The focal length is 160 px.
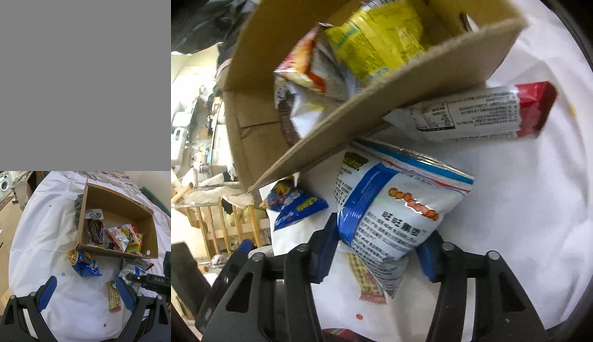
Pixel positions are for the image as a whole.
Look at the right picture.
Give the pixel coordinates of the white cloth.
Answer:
[514,210]

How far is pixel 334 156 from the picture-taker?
0.574 feet

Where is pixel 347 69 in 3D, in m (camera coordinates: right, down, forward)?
(-0.022, -0.084, 0.108)

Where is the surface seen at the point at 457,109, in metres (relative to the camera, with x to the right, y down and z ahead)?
(0.044, -0.035, 0.074)

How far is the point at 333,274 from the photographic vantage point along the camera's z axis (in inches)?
7.73

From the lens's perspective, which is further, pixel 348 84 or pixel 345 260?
pixel 345 260

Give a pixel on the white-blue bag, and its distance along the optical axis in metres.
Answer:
[395,210], 0.081 metres

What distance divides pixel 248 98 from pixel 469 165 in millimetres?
302

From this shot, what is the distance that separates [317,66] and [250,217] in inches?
69.48

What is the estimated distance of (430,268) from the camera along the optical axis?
0.220 ft

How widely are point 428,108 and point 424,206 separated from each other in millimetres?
54

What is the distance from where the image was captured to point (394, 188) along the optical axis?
0.086 metres

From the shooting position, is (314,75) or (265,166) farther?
(265,166)

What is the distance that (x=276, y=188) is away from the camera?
188 mm

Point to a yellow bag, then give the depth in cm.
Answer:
(371,39), 7.9 cm

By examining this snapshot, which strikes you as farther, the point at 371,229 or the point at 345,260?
the point at 345,260

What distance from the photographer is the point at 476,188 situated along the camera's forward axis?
9.6cm

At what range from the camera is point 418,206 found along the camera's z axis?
7.7 centimetres

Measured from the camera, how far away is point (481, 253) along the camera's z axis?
0.092 metres

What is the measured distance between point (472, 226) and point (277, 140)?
268mm
